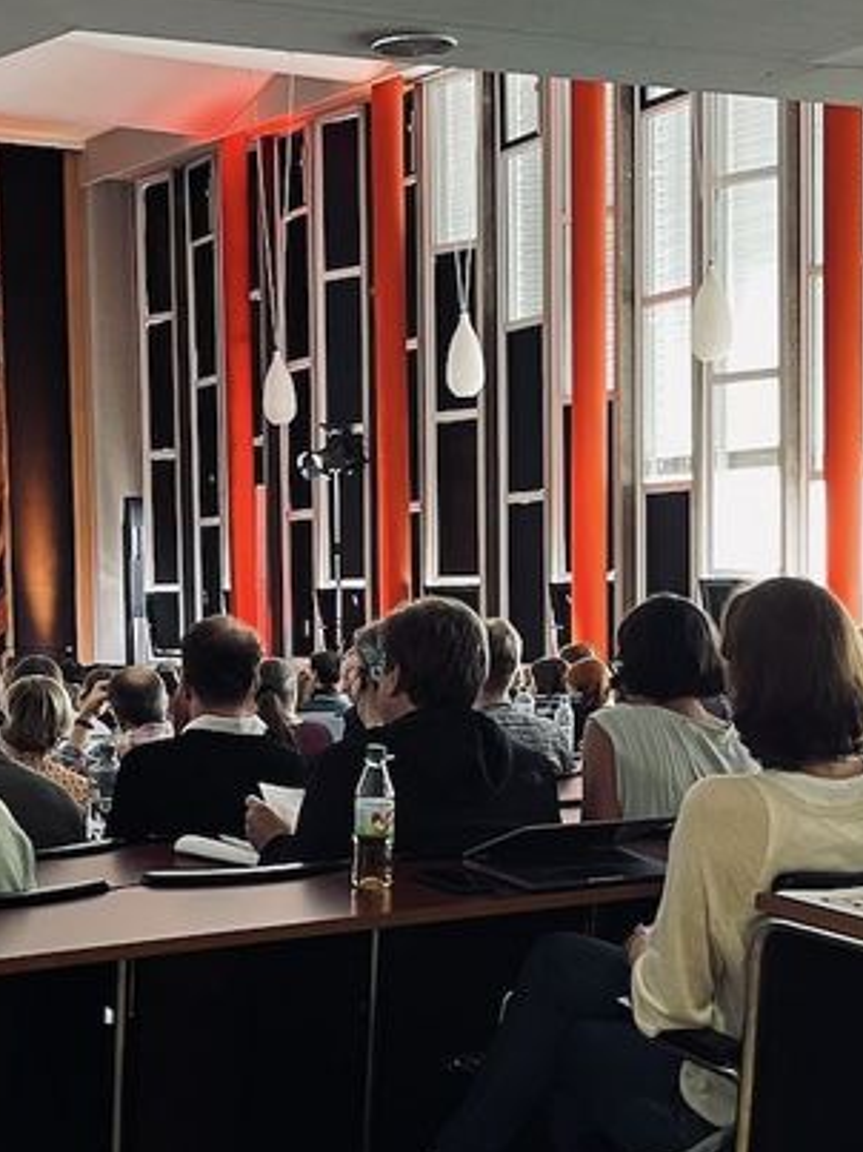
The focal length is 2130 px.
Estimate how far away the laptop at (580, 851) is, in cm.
367.0
